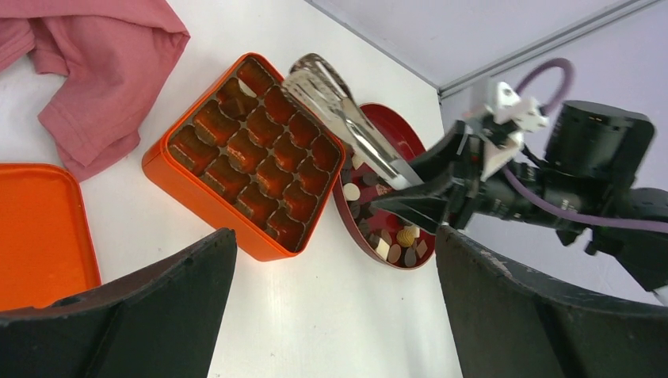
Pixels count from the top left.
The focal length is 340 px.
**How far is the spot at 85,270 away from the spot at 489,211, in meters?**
0.361 m.

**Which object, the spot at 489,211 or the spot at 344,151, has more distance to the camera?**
The spot at 344,151.

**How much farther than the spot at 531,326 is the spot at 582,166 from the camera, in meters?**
0.217 m.

